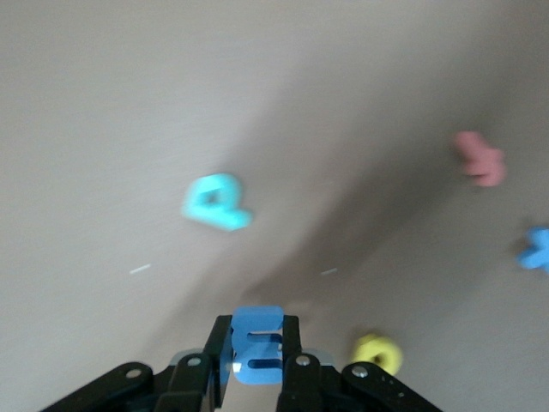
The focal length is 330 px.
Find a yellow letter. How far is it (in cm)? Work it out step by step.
Location: (377, 352)
Edges: (355, 345), (402, 360)
Apparent size = sqrt((402 - 355)**2 + (360 - 345)**2) = 49 px
Physical size ~ 3.1 cm
Depth = focal length * physical size / apparent size = 330 * 3.1 / 49 = 20.9 cm
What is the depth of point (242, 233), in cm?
19.1
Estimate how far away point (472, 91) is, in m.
0.18
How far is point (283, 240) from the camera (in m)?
0.19
